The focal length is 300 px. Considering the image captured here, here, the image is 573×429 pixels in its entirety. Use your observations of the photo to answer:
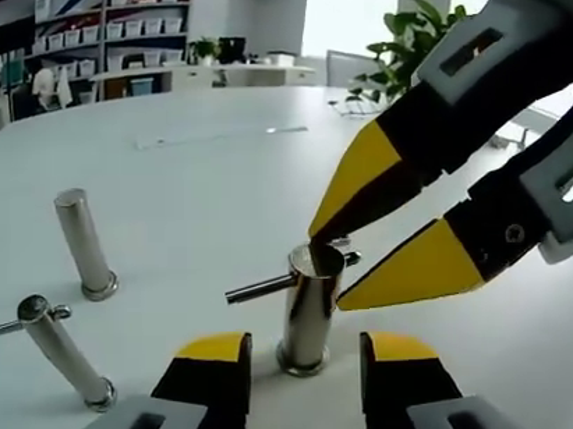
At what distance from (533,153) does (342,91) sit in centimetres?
119.8

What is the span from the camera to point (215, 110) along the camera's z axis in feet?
2.014

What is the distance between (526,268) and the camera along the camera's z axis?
0.649ft

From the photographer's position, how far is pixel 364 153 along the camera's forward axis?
0.313ft

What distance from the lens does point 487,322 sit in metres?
0.150

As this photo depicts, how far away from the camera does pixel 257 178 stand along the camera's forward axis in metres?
0.311

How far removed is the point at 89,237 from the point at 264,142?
0.323m

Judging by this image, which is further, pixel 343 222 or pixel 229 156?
pixel 229 156

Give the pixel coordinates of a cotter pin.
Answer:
[260,286]

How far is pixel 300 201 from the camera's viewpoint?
0.274 meters

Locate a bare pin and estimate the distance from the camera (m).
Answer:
(82, 241), 0.132 m

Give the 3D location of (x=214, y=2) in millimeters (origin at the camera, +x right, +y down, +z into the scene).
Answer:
(-1298, -3643, 4019)

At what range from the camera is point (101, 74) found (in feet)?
8.162

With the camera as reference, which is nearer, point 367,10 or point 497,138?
point 497,138

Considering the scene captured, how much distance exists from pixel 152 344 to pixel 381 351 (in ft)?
0.364

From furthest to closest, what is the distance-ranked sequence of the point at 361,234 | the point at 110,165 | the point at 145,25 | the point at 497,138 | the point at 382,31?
the point at 145,25 > the point at 382,31 > the point at 497,138 > the point at 110,165 > the point at 361,234

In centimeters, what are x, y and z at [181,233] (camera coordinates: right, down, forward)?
(-8.0, 1.5, 21.6)

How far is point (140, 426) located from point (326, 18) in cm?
416.1

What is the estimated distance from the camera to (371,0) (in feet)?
8.449
